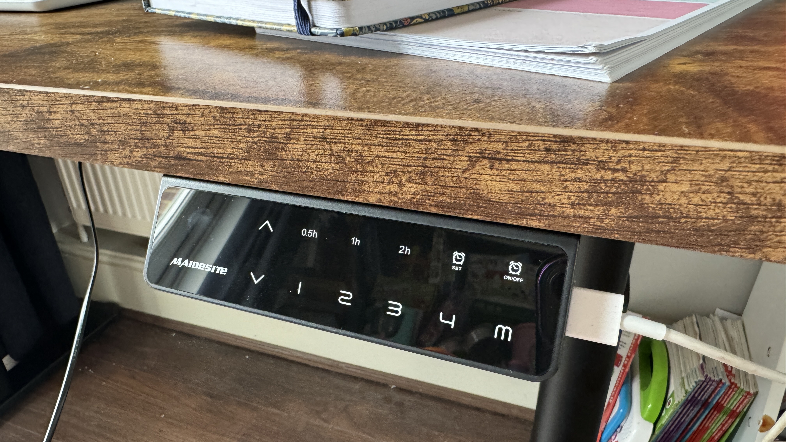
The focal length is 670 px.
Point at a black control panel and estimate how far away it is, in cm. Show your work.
Position in the image: (371, 271)
Endpoints: (154, 230), (566, 309)
Apparent span = √((566 − 154)² + (309 − 230)²) = 420 px
True span ≈ 18.9 cm
Depth = focal length × true span / apparent span = 670 × 18.9 / 420 = 30.1 cm
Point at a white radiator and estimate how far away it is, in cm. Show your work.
Position in the image: (111, 196)
Endpoints: (60, 178), (155, 210)
Apparent span = √((155 − 60)² + (210 − 178)²) = 100 px
True span ≈ 11.5 cm
Depth = focal length × true span / apparent span = 670 × 11.5 / 100 = 77.0 cm
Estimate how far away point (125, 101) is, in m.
0.29
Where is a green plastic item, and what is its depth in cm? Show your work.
Position in the image: (652, 377)
Endpoints: (652, 422), (653, 339)
Apparent span = √((653 − 652)² + (422 − 339)²) = 83 px
True span ≈ 6.4 cm
Depth = focal length × true span / apparent span = 670 × 6.4 / 83 = 51.7 cm
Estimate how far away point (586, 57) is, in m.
0.28
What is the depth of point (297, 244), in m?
0.31
